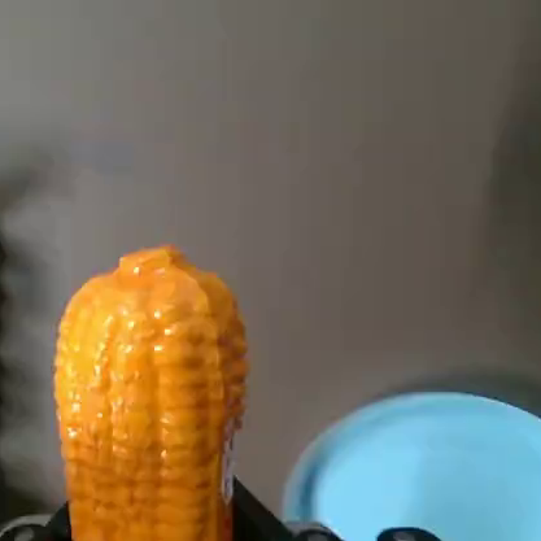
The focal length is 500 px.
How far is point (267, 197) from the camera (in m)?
0.288
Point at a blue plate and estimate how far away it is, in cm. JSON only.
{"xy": [462, 467], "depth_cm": 31.3}
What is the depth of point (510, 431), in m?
0.300
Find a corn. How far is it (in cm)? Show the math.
Location: (151, 370)
Opposite edges: (61, 433), (232, 433)
Span in pixels = 232 - 61 = 171 px
Physical span ≈ 3.7 cm
Distance from the camera = focal length · physical span / span in pixels = 500 · 3.7 / 171 = 10.8 cm
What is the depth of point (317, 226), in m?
0.288
